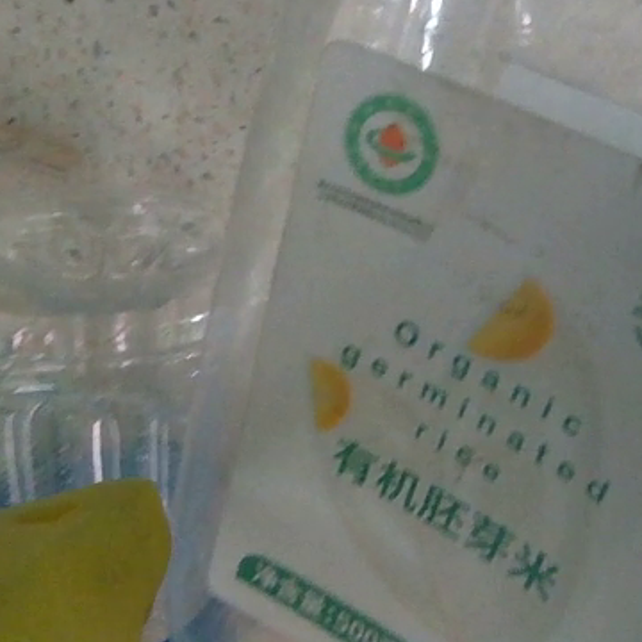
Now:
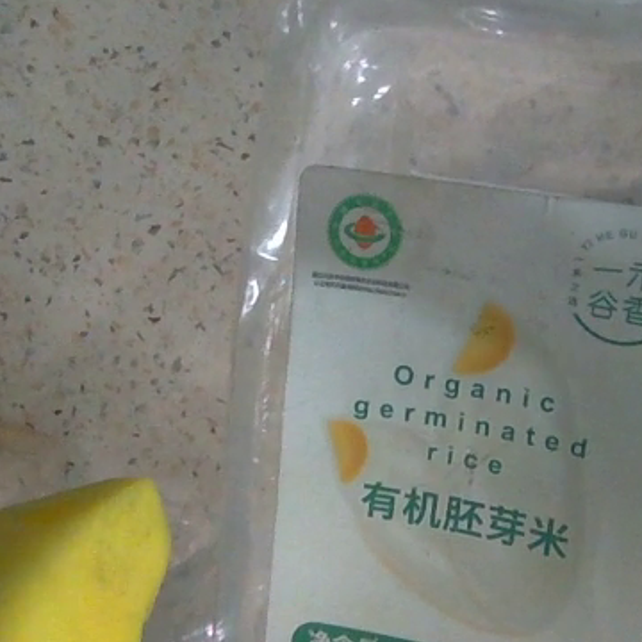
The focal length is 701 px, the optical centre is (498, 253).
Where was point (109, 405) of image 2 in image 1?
[49, 105]
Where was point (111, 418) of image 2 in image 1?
[52, 118]
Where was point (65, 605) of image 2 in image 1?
on the gripper
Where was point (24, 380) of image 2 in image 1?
out of view
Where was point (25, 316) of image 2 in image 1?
out of view
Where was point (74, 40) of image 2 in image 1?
out of view
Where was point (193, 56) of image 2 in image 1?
out of view
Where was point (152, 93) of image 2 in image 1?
out of view
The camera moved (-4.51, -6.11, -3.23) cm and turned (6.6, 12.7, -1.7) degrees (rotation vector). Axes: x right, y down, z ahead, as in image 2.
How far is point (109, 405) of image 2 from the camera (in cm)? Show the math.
Same point in image 1: (49, 105)
Lens distortion: too large to triangulate
Estimated depth ≈ 17.7 cm
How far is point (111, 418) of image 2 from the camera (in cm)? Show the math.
Same point in image 1: (52, 118)
Lens distortion: small
With the camera's turn undone = (52, 118) rotated by (-6.6, -12.7, 1.7) degrees = (-191, 165)
Parallax in x = -191 - 111 = -302 px
Pixels from centre = -191 - 498 = -689 px
Depth = (focal length * move right - pixels from centre * move ahead) / parallax = (701 * (-4.51) - (-689) * (-3.23)) / (-302) = (-3161.51 - 2225.47) / (-302) = -5386.98 / (-302) = 17.8 cm
